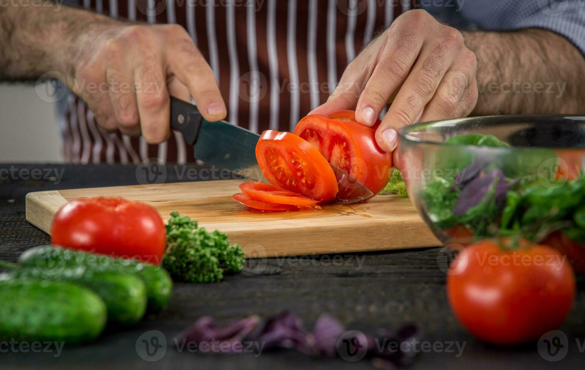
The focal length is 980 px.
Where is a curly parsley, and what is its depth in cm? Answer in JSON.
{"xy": [199, 252], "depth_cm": 64.0}
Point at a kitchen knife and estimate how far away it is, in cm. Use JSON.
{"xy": [241, 149], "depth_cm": 90.9}
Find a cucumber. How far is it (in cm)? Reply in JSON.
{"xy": [103, 263], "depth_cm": 56.0}
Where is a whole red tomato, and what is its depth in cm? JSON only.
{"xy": [510, 290], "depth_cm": 50.9}
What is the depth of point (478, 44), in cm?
107.7
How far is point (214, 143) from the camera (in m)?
0.94
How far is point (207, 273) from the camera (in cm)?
64.1
